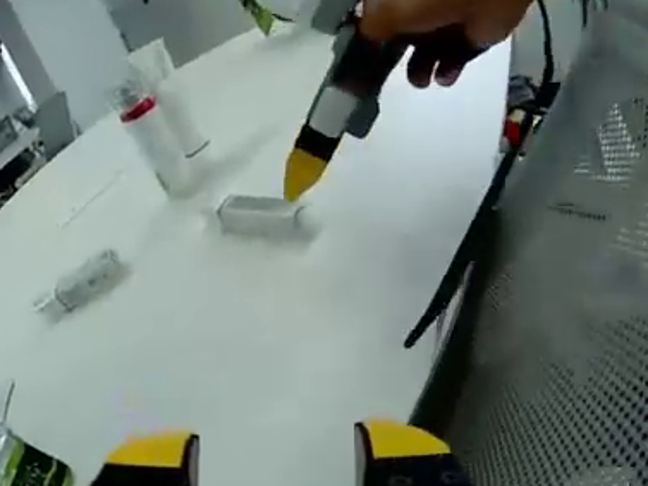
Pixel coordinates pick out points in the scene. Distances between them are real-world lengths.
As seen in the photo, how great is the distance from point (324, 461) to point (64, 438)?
0.706ft

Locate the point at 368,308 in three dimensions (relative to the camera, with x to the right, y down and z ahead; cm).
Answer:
(3.1, 4.4, 24.5)

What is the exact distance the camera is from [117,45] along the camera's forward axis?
239.9cm

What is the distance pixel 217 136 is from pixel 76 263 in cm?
28.9

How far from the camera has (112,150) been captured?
26.83 inches

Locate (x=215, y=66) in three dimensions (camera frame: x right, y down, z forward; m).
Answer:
(-0.321, -0.558, 1.000)

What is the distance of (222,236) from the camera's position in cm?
34.3

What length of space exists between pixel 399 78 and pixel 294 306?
0.44 meters

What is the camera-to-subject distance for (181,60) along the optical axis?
3074mm

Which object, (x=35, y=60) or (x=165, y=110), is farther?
(x=35, y=60)

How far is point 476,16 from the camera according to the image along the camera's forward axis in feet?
0.51

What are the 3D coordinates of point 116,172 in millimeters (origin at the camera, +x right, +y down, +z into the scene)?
(-370, -133, 569)

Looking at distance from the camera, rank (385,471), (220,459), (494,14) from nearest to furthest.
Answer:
(385,471) < (494,14) < (220,459)

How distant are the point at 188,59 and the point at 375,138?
3397 mm

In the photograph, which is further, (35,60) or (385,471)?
(35,60)

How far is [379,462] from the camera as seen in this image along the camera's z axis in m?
0.07

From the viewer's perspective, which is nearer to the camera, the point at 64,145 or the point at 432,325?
the point at 432,325

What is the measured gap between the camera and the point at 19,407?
234 mm

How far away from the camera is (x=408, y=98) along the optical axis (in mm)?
470

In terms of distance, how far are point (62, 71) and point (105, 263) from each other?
2.83 meters

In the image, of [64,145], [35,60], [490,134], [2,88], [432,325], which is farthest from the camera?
[2,88]

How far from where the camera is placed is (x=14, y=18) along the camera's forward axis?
5.143 ft

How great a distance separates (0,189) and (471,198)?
301.4 cm
